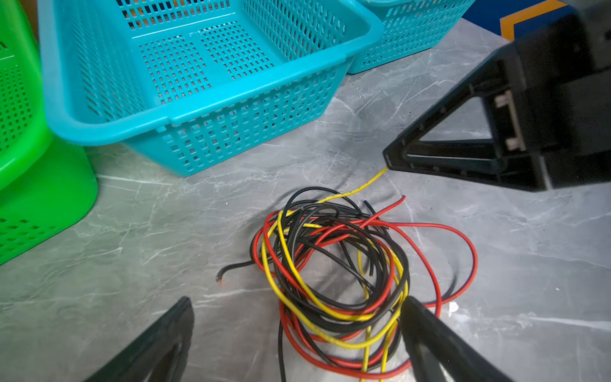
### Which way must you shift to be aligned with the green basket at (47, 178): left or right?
To line up with the green basket at (47, 178), the gripper must shift left.

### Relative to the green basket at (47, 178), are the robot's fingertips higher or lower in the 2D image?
In the 2D image, the robot's fingertips appear lower than the green basket at (47, 178).

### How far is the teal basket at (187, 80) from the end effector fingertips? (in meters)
Measured from the fingertips, the teal basket at (187, 80) is 0.322 m away.

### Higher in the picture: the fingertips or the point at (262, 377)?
The fingertips are higher in the picture.

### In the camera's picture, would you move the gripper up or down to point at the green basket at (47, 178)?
To be aimed dead at the green basket at (47, 178), I should move in my camera view up.

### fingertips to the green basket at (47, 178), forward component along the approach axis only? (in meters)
The approach depth from the fingertips to the green basket at (47, 178) is about 0.079 m.

